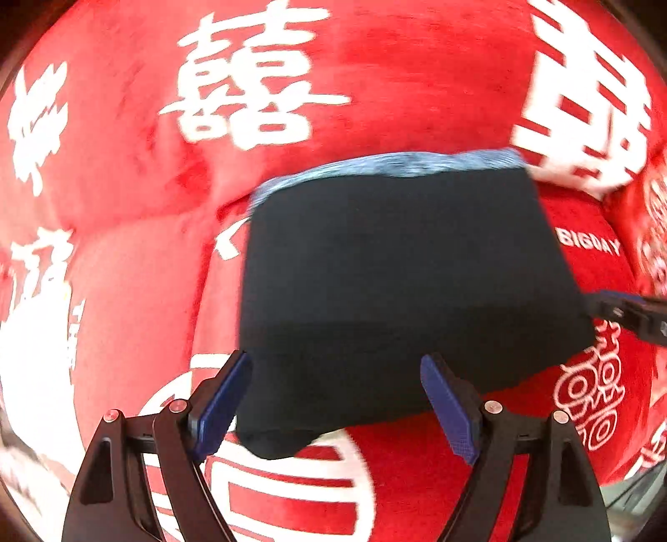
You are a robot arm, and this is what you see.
Which one is closer up, pixel (463, 100) or pixel (231, 324)? Return JSON.
Answer: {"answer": "pixel (463, 100)"}
Which one is closer up, pixel (428, 132) or pixel (139, 238)? Return JSON.
Answer: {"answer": "pixel (428, 132)"}
Which one is closer up, pixel (447, 151) or pixel (231, 412)? Return JSON.
Answer: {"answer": "pixel (231, 412)"}
Give the depth of pixel (452, 110) relative to the camera. (Unit: cm) Return JSON.
Answer: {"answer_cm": 17.4}
Checking: how far is pixel (452, 110) from pixel (447, 151)? (Unit: cm) Return JSON.
Answer: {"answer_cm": 4.2}
